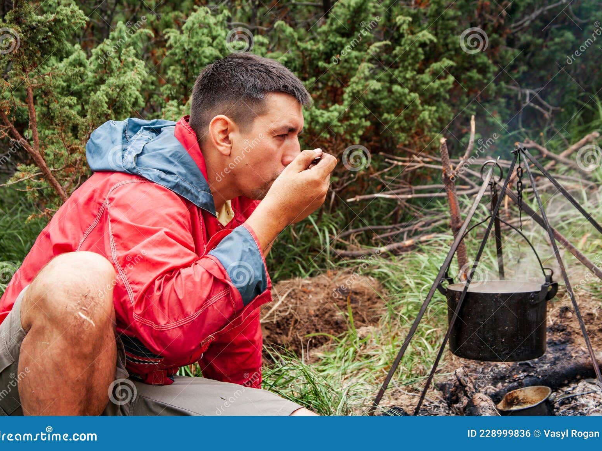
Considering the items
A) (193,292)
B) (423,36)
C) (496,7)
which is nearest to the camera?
(193,292)

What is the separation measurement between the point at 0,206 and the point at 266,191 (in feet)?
8.88

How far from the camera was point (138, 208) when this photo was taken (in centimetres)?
174

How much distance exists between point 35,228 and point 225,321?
7.76 ft

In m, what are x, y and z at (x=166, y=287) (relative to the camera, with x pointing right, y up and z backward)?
(-0.38, -0.17, -1.59)

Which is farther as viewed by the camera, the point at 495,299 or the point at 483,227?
the point at 483,227

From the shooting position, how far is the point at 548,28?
18.9 feet

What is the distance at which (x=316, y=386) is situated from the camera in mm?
2530

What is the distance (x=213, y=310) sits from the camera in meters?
1.63

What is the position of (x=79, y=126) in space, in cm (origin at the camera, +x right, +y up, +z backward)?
(-115, 51, -297)

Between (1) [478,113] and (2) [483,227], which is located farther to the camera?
(1) [478,113]

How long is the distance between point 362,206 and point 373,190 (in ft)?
0.72

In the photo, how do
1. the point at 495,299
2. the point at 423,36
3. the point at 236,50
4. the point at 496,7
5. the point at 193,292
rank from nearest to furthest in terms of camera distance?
the point at 193,292 → the point at 495,299 → the point at 236,50 → the point at 423,36 → the point at 496,7

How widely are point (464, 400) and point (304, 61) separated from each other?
8.38ft

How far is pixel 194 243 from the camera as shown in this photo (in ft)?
6.26

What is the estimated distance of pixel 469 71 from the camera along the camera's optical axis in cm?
495

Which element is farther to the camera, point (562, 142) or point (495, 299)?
point (562, 142)

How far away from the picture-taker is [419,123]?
4446 millimetres

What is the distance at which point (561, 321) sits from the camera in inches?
123

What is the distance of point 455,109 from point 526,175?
0.93 meters

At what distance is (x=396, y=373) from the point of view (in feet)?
9.75

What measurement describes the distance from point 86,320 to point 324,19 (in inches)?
146

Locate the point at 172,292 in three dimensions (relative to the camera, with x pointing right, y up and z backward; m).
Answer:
(-0.36, -0.19, -1.59)
